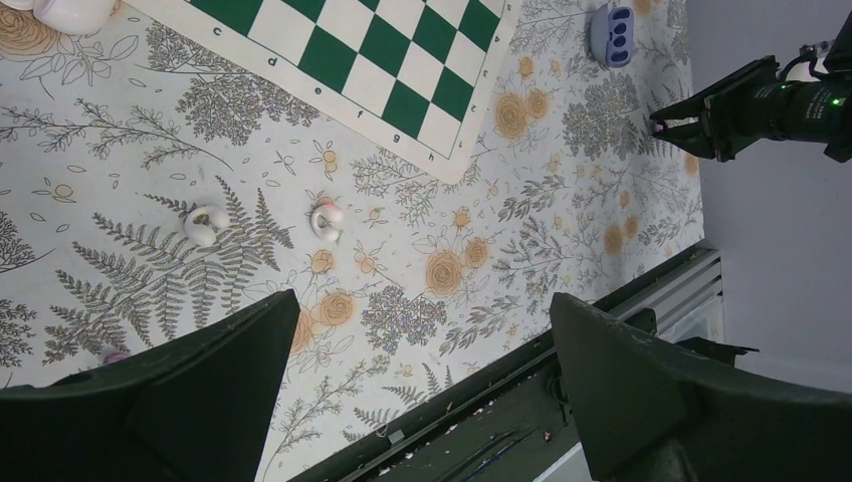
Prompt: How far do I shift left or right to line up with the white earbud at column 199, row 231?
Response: Left 5.7 inches.

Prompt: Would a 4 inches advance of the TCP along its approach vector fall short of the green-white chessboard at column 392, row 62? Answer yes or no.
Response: Yes.

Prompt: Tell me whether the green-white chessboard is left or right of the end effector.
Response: Left.

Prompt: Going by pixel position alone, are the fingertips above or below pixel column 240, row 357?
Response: Above.

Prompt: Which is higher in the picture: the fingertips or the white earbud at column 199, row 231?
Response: The white earbud at column 199, row 231.

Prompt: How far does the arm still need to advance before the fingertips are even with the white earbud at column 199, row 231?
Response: 4.0 inches.

